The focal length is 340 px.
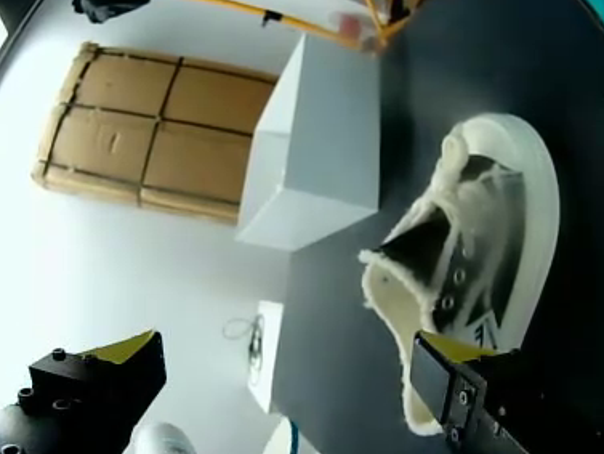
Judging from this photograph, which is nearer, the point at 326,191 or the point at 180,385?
the point at 326,191

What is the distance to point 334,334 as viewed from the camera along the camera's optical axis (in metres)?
0.513

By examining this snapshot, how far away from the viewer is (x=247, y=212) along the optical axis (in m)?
0.789

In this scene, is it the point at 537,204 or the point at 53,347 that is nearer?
the point at 537,204

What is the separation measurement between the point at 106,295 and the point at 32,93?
1249 millimetres

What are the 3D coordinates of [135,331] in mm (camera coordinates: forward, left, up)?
(1388, 769, -489)

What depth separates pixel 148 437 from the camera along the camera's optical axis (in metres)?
0.419

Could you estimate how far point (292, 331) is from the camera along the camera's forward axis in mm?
703

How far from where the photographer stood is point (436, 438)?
256 millimetres

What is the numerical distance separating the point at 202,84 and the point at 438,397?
1.738 m

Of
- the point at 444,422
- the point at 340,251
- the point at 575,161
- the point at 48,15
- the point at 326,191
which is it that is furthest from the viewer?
the point at 48,15

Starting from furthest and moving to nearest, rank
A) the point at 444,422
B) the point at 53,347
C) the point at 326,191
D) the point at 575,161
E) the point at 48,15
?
the point at 48,15
the point at 53,347
the point at 326,191
the point at 575,161
the point at 444,422

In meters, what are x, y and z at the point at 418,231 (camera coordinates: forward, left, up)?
(0.205, -0.074, -0.003)

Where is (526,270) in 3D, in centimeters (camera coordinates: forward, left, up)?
(19.3, -15.3, -3.0)

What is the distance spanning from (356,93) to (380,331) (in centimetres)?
35.5

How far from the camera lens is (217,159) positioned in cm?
150.1

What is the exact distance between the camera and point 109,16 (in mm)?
1119

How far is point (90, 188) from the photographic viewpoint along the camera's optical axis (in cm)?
131.1

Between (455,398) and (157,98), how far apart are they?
1.713m

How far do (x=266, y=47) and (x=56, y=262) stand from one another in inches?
65.64

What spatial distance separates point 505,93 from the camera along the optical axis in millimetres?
262

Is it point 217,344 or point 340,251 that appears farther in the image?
point 217,344

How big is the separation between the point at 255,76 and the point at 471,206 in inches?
65.93
